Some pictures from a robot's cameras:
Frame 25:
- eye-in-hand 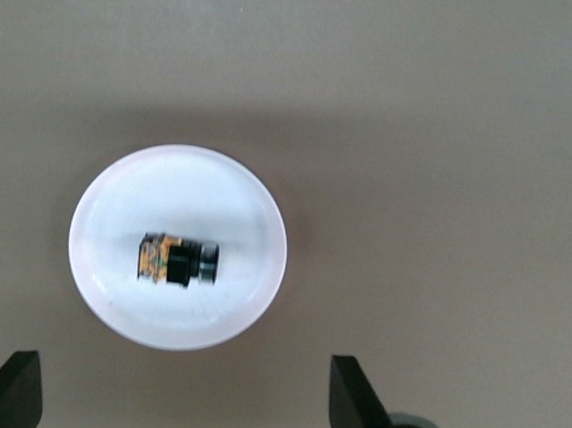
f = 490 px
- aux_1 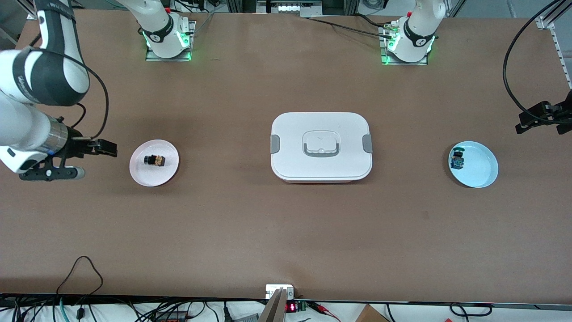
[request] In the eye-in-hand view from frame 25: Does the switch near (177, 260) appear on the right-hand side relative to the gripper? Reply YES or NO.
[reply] NO
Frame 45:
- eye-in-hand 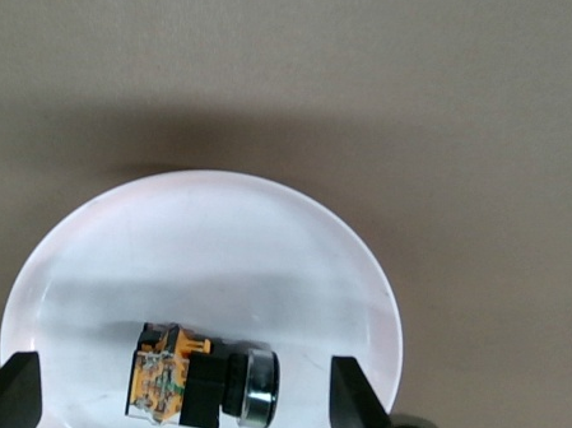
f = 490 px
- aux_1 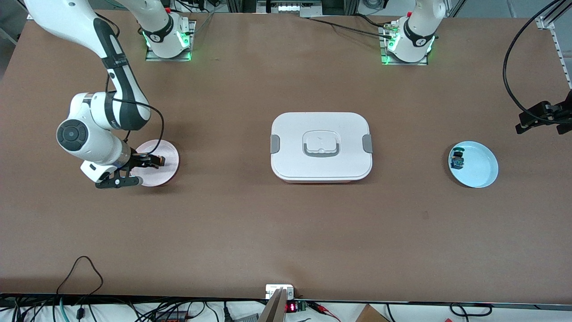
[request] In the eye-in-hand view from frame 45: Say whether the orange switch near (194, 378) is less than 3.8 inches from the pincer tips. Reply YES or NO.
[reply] YES
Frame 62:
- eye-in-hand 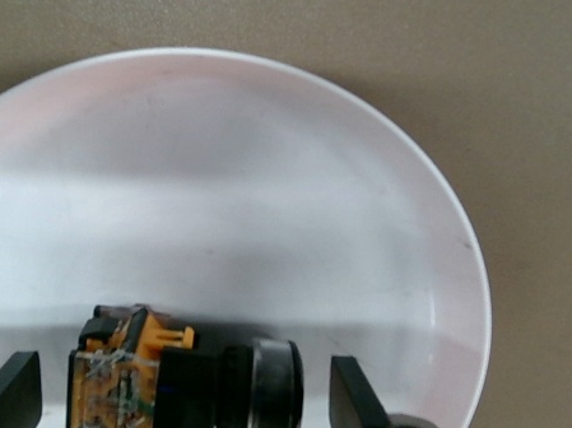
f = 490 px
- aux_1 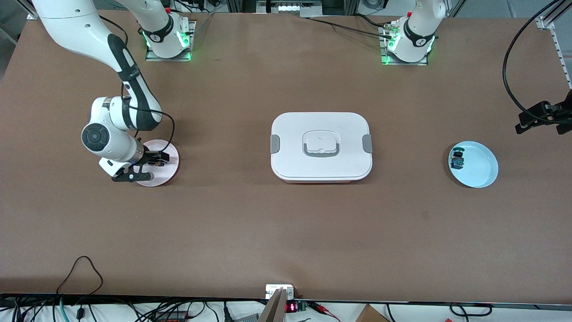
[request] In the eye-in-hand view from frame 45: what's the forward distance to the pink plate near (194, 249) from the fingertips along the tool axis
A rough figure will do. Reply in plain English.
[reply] Projected onto the approach axis, the distance from the fingertips to the pink plate near (194, 249) comes to 3 inches.
